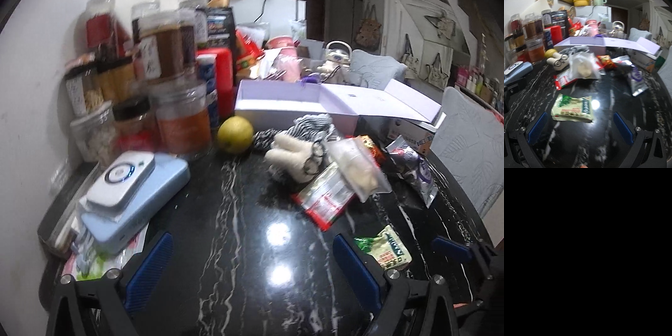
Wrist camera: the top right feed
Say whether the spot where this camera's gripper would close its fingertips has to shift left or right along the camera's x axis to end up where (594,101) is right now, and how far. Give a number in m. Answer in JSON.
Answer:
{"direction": "right", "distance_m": 0.024}

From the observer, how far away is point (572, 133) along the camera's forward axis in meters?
0.12

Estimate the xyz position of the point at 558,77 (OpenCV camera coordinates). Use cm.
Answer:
(-8.4, -1.9, 21.4)

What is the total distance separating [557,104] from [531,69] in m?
0.22

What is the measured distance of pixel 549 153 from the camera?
0.271 ft

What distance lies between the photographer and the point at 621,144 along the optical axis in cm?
10.0

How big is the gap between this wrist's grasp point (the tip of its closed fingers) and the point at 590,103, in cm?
3.1

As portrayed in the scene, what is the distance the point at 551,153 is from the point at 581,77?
17.1 cm

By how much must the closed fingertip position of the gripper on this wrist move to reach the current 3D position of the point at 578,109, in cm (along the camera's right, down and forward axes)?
(-0.7, 0.4, 1.5)

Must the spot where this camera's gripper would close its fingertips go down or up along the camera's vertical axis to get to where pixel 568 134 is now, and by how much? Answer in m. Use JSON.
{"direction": "down", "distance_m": 0.044}

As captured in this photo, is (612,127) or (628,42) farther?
(628,42)

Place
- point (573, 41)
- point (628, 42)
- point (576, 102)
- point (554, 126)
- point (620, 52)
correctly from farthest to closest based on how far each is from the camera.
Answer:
1. point (573, 41)
2. point (620, 52)
3. point (628, 42)
4. point (576, 102)
5. point (554, 126)

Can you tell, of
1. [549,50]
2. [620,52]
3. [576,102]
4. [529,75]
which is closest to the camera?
[576,102]

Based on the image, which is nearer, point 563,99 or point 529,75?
point 563,99

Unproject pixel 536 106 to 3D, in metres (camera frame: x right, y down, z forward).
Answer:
(-0.117, 0.051, 0.150)

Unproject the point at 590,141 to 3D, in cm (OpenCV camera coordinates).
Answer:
(0.6, 9.5, 10.7)

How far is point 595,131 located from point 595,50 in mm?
275

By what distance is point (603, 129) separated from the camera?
123 mm

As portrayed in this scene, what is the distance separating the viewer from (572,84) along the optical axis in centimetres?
20.7

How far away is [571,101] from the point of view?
0.15 metres

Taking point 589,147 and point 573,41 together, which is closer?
point 589,147

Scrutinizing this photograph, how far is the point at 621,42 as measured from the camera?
32.5cm

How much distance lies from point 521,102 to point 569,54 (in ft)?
0.64

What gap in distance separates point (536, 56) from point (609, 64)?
11.61 inches

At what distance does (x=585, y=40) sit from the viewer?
460mm

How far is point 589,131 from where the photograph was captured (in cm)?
12.1

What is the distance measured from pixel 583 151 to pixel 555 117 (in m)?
0.08
